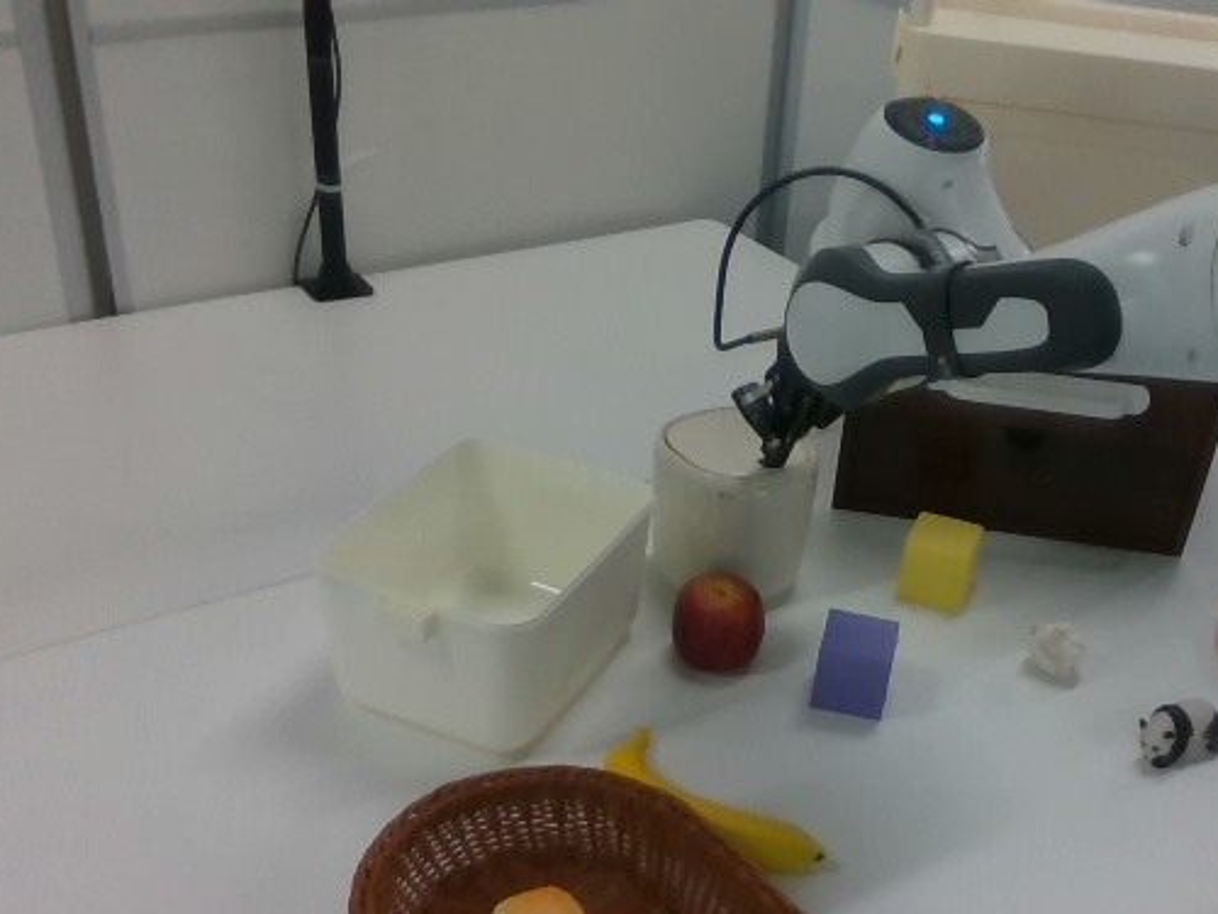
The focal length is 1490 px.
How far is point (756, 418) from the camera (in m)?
1.17
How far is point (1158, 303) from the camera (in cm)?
77.8
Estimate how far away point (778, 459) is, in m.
1.25
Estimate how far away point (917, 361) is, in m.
0.89
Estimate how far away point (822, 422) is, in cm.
122.4
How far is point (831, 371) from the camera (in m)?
0.94
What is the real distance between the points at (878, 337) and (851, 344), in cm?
2.1
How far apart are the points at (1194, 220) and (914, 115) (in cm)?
26.4
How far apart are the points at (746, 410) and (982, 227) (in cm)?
26.5
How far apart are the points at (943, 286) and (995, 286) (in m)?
0.04
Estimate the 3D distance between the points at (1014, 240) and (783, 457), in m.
0.33
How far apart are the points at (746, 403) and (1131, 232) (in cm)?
42.2
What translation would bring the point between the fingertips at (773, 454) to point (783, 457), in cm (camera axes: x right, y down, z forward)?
0.8, 0.3, -1.1
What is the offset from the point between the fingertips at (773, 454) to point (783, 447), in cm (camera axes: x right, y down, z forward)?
0.7, -0.4, -2.8
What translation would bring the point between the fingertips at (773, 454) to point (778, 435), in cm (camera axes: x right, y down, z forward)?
0.3, -1.2, -4.4
